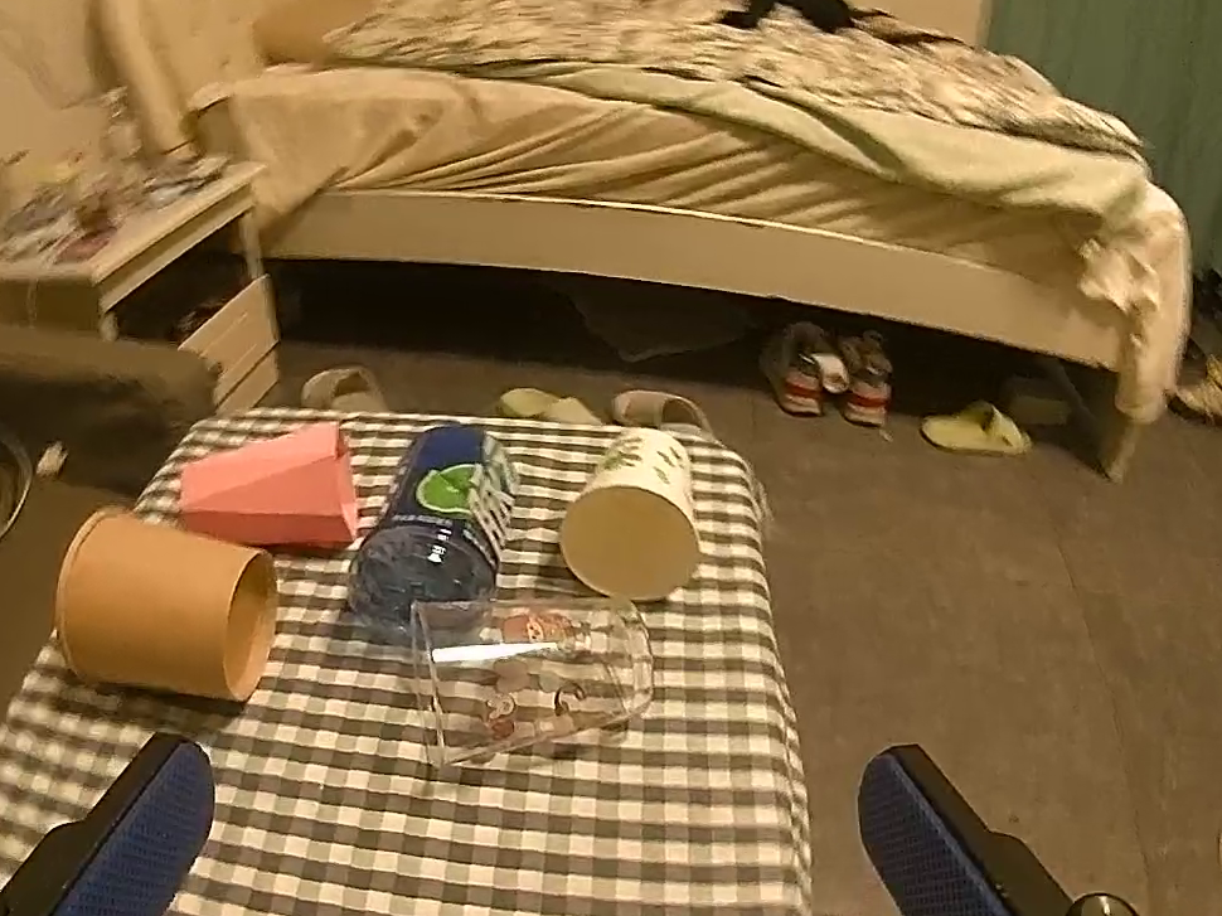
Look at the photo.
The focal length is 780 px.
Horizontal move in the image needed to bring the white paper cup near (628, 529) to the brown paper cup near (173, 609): left.
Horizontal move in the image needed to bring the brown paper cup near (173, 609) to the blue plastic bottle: right.
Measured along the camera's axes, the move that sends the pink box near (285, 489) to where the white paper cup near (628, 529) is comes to 0.183 metres to the right, 0.021 metres down and 0.020 metres back.
